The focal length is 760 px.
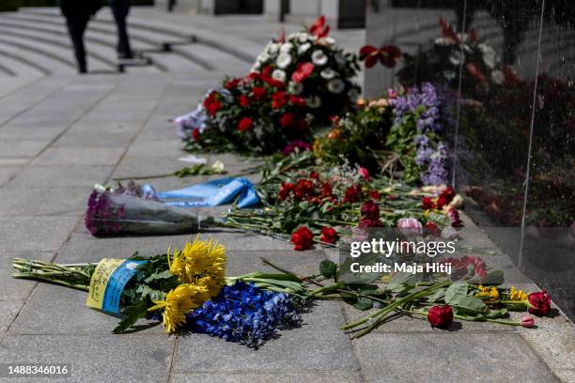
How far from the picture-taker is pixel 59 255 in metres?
4.25

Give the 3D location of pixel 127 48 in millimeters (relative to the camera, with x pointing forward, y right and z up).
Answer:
(14258, -2991, 2675)

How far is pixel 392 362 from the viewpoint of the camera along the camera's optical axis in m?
2.98

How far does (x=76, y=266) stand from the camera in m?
3.90

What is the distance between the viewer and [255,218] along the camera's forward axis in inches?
187

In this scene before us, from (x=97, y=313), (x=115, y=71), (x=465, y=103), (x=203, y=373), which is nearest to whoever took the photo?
(x=203, y=373)

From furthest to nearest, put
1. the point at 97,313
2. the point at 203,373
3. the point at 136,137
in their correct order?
the point at 136,137 → the point at 97,313 → the point at 203,373

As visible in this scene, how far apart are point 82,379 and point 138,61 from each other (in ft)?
39.7

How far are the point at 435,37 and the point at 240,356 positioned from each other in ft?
12.3

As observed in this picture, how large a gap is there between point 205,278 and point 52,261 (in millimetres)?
1288

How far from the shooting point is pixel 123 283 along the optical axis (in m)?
3.39

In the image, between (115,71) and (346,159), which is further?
(115,71)

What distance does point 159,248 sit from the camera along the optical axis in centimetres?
431

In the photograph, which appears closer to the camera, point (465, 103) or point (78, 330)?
point (78, 330)

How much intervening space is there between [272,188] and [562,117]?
2.23m

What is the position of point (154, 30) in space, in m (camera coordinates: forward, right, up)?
(17.64, -3.07, 3.72)

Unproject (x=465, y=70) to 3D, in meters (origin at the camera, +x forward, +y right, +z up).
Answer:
(5.19, 1.21, 0.82)

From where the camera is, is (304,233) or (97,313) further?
(304,233)

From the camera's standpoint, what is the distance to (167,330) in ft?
10.6

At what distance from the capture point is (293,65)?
24.5ft

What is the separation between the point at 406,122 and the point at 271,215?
165 cm

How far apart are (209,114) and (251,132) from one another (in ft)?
1.80

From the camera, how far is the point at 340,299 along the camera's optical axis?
141 inches
